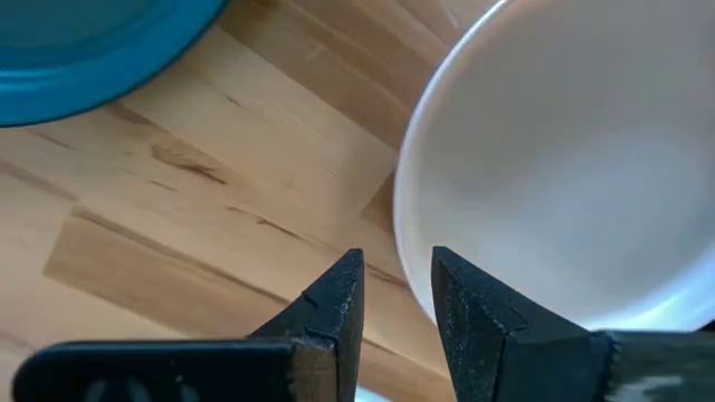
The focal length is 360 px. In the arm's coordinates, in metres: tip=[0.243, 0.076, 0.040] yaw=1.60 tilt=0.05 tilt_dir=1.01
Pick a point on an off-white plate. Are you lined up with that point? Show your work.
Off-white plate: at (554, 182)
Going straight down, the gripper lands at: (384, 197)
Error right in the image ≈ 0.079 m
Error up in the image ≈ 0.005 m
Image right, in the arm's axes = (cos(yaw), sin(yaw)) = (cos(1.60), sin(1.60)) = (-0.029, 1.000)
Image up, in the arm's axes = (-sin(yaw), cos(yaw)) = (-1.000, -0.029)
Move = error right · image right + error up · image up = 0.079 · (-0.029, 1.000) + 0.005 · (-1.000, -0.029) = (-0.007, 0.079) m
Goal = tip + move = (0.243, 0.076) + (-0.007, 0.079) = (0.236, 0.155) m
Distance to move = √((-0.007)² + 0.079²) = 0.079 m
Lined up (within 0.02 m)? 0.079 ≥ 0.02, so no
